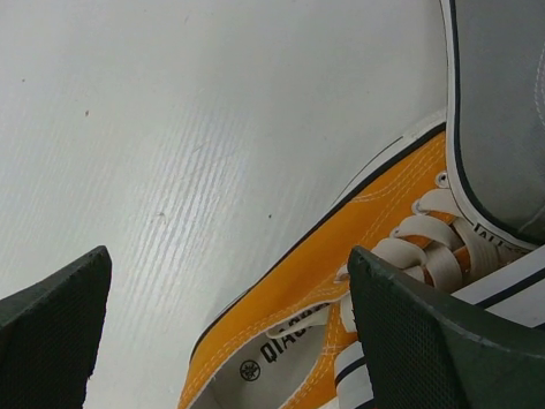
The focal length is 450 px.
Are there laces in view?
Yes, there are.
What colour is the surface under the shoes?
The surface is white.
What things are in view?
An orange shoe with pale laces, grey and white footwear beside it, and two dark gripper fingers over a white surface.
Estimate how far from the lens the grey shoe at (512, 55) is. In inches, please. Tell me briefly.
Close to 6.8 inches.
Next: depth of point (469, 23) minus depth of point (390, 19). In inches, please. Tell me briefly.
Close to -2.4 inches.
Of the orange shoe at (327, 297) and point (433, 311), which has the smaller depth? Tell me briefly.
Point (433, 311) is in front.
